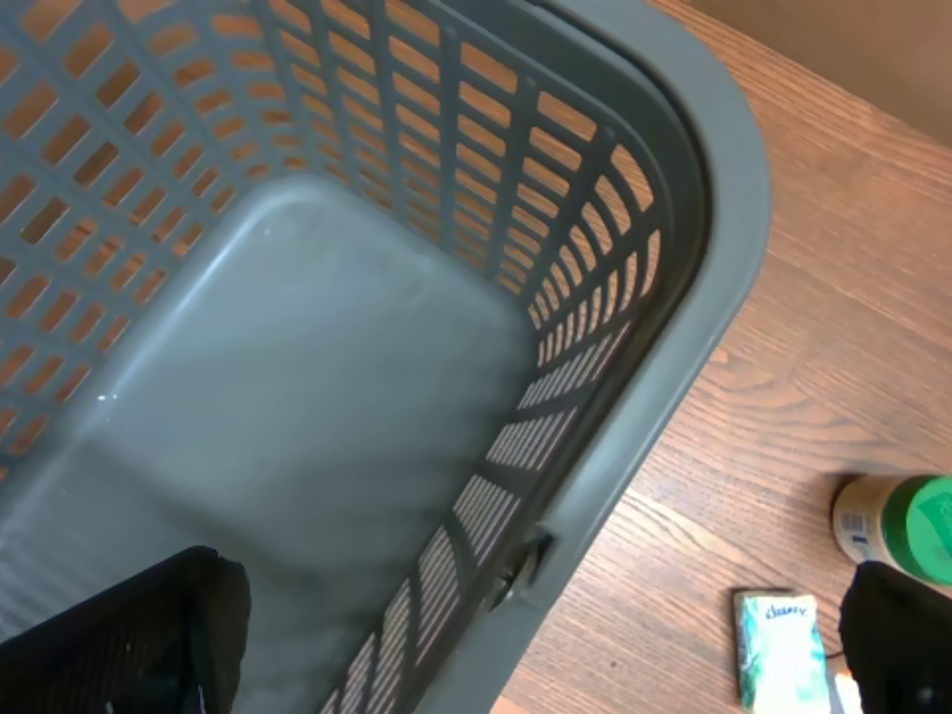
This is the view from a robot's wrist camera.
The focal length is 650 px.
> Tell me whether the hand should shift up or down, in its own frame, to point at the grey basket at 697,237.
up
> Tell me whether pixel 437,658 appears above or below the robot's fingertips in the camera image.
below
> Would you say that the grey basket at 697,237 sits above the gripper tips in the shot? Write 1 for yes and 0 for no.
1
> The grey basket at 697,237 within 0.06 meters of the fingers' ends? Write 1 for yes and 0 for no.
0
